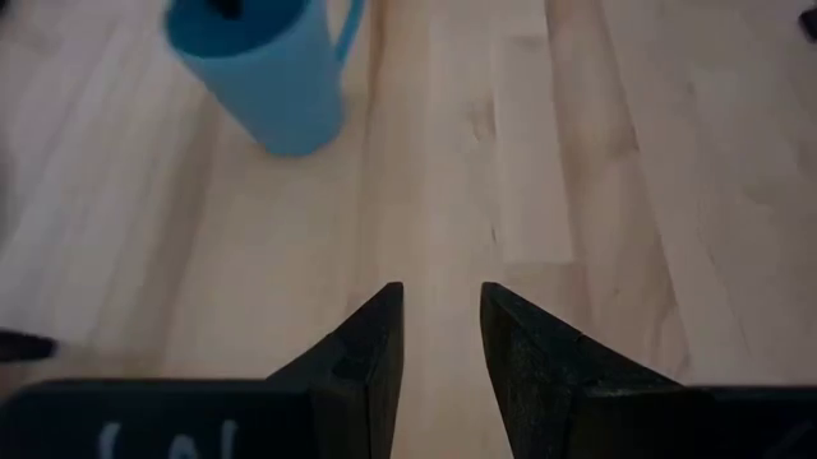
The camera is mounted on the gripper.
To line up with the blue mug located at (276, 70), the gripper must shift left.
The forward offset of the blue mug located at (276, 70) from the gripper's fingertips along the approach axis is 14.1 centimetres.
